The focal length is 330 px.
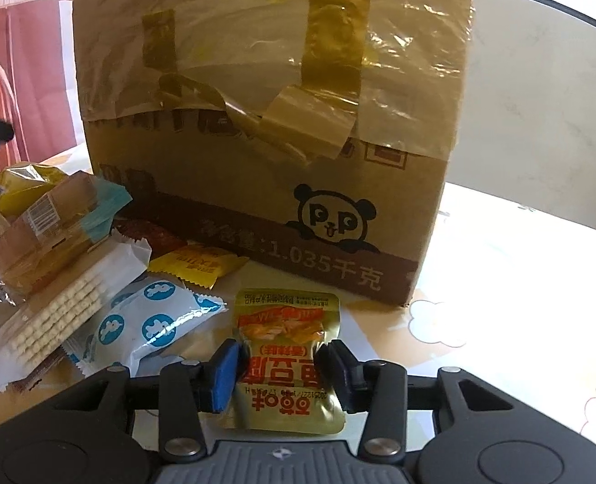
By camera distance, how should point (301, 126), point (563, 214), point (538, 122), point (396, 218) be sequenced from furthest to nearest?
point (563, 214)
point (538, 122)
point (396, 218)
point (301, 126)

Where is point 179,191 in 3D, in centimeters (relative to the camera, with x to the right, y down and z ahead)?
(-8.4, -3.7, 23.2)

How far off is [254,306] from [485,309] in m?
0.159

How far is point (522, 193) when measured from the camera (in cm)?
123.2

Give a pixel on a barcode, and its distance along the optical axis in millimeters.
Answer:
(42, 225), 149 millimeters

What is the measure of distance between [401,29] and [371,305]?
0.511 ft

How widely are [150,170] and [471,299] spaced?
249mm

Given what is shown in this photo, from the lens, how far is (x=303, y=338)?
12.8 cm

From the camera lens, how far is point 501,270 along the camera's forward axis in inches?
9.38

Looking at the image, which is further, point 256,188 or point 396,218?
point 256,188

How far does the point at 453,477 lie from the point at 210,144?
0.662 ft

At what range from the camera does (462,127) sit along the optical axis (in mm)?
1211

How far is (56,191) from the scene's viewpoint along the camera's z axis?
0.519 feet

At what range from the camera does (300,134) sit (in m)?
0.116

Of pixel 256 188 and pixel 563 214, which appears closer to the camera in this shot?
pixel 256 188

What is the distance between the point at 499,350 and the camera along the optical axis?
173 mm

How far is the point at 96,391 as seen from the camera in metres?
0.072

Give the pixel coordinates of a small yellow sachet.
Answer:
(193,261)

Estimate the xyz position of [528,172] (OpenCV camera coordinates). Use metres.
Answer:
(0.976, -0.309, 1.181)
